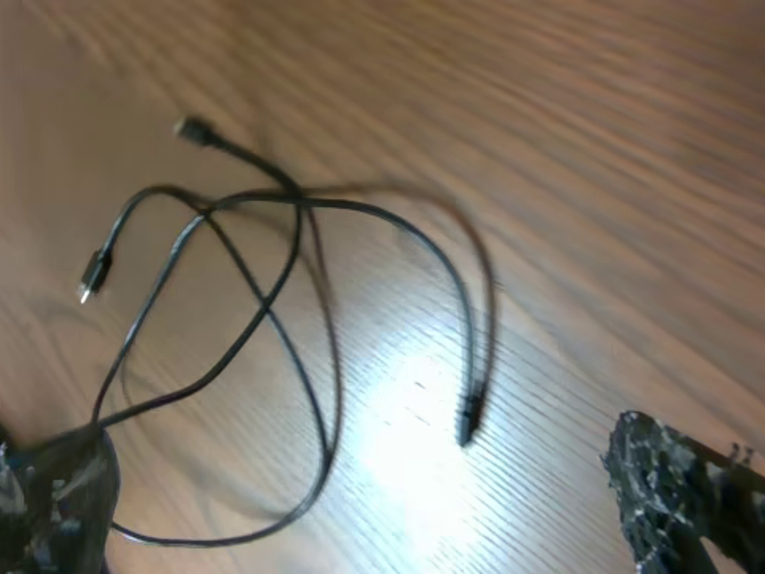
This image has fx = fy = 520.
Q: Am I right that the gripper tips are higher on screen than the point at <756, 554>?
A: Yes.
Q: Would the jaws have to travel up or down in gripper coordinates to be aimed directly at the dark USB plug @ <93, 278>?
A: Down.
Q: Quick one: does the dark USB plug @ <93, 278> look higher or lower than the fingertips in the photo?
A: Higher.
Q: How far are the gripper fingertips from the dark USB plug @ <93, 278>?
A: 35.4 centimeters.
